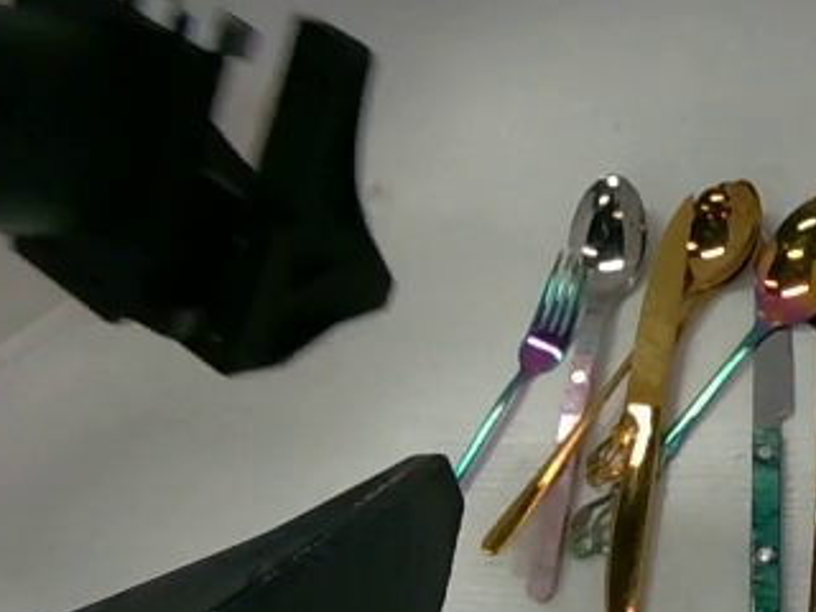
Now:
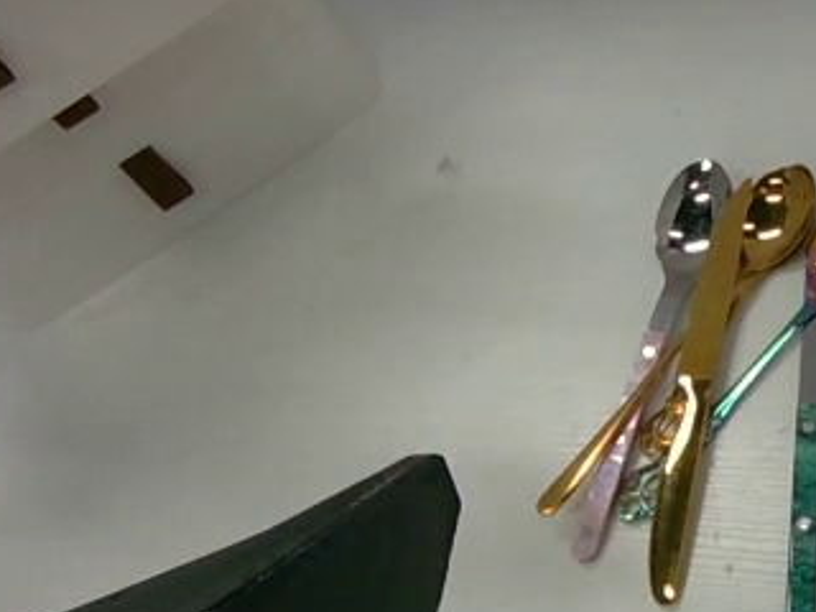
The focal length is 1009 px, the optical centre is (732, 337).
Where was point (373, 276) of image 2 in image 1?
hidden
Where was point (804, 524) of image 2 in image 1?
[765, 554]
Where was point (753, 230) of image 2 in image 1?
[696, 249]
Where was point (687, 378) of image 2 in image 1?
[640, 405]
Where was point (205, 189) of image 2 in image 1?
hidden
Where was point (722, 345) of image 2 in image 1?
[671, 369]
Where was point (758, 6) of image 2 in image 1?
[695, 15]
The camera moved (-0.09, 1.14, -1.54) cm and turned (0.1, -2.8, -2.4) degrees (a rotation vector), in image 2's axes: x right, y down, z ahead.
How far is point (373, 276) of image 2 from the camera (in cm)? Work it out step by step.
Match in image 1: hidden, so can't triangulate
Depth by eye: about 56.0 cm
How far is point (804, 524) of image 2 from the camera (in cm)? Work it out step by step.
Match in image 1: (765, 554)
Lens distortion: small
Corrected for the turn = (765, 554) rotated by (-0.1, 2.8, 2.4) degrees = (805, 559)
Shift in y = 559 - 524 = 35 px
Pixels from centre = 559 - 337 = 222 px
Depth = (focal length * move down - pixels from centre * move ahead) / shift = (1009 * 1.14 - 222 * (-1.54)) / 35 = (1150.26 - (-341.88)) / 35 = 1492.14 / 35 = 42.6 cm
